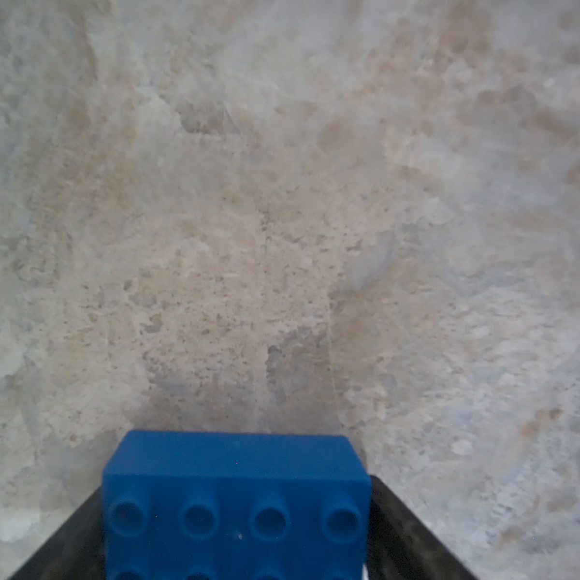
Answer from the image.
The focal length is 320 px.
Prompt: how much left or right till im lined up with the blue brick
Use cm. Just the number. Positive means right.
Response: -0.5

